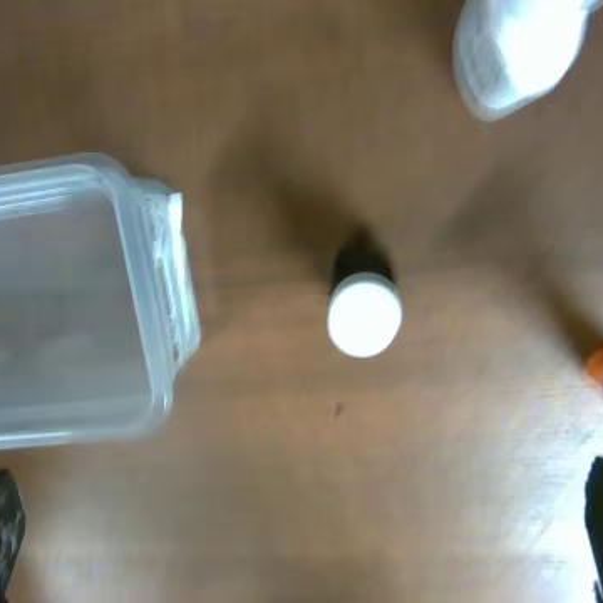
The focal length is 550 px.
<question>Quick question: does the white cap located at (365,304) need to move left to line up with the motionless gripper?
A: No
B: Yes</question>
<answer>B</answer>
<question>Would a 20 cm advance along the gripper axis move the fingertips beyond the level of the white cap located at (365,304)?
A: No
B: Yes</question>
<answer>B</answer>
